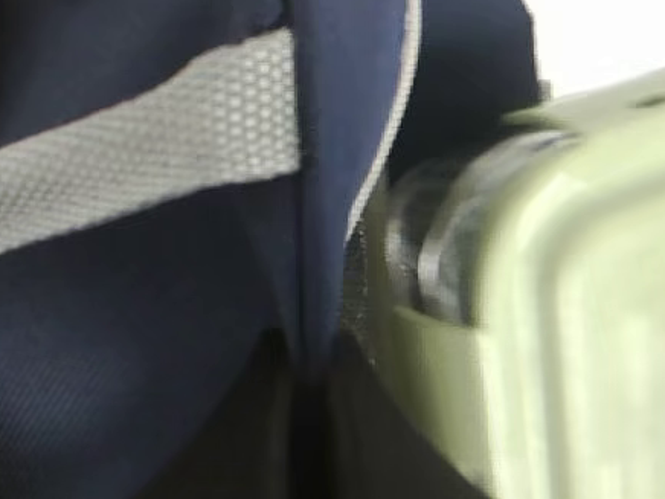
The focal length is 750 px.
Measured in 3D, the distance from the point at (72, 344) to the point at (645, 11) is 51.5 cm.
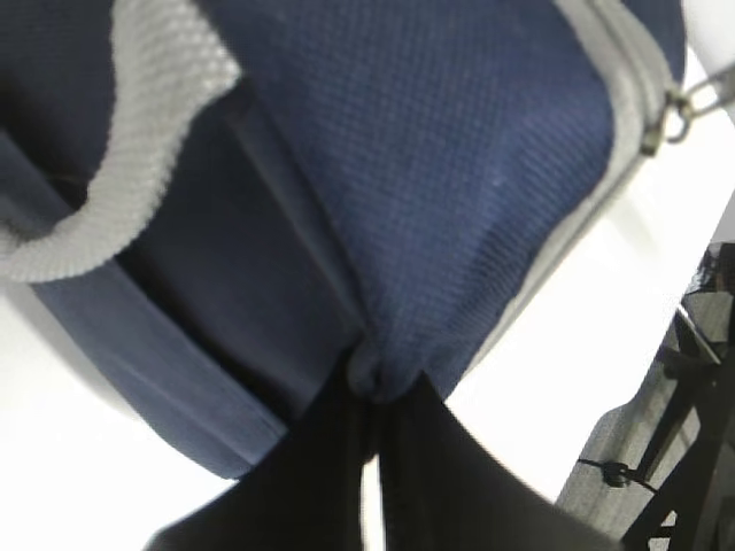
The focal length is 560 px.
Measured in 3D, the distance from the point at (79, 530) to the point at (24, 303) is 11.4 cm.
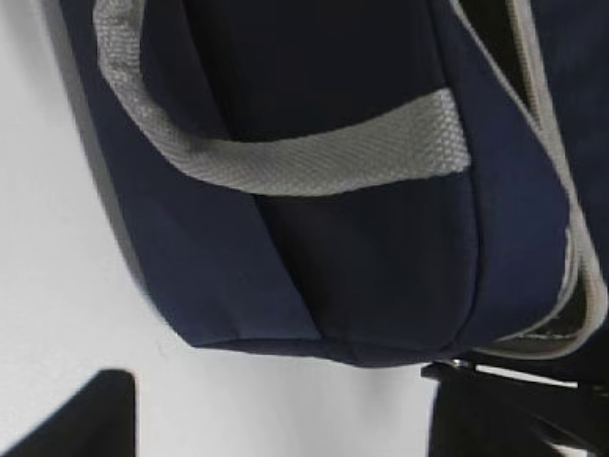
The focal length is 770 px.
Measured in 3D, the distance from the point at (339, 426) to the point at (0, 13) is 28.1 cm.
